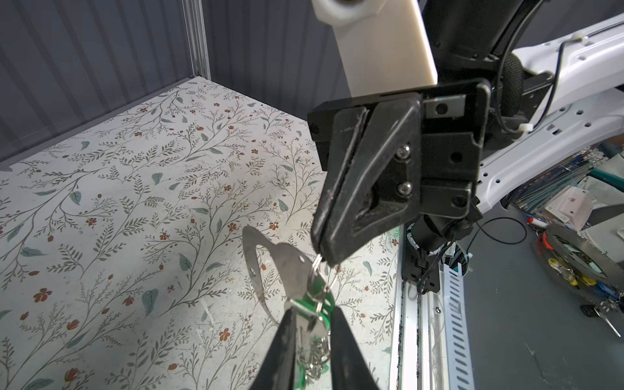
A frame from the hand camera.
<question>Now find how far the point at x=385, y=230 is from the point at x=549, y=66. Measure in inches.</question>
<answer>I'd say 9.1 in.</answer>
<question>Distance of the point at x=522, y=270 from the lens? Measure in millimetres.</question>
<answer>486 mm or so.</answer>
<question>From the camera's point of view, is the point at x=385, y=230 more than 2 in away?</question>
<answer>Yes</answer>
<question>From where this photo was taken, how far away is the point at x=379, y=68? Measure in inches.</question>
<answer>Around 5.0 in.</answer>
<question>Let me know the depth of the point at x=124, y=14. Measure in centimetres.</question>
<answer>It's 49.6 cm away.</answer>
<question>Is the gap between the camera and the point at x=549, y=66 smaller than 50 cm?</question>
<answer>Yes</answer>
